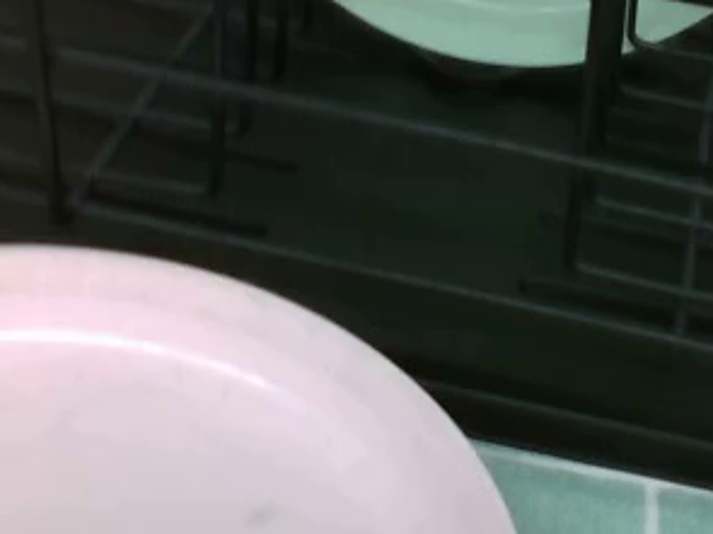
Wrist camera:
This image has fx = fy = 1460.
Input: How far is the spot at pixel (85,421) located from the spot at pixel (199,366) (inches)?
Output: 1.0 in
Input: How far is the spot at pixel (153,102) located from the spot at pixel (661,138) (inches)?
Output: 5.9 in
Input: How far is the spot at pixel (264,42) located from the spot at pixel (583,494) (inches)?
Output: 7.8 in
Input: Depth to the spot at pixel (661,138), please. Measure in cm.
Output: 43.4 cm
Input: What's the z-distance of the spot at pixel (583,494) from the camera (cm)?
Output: 32.9 cm
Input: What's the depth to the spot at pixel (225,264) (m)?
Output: 0.371 m
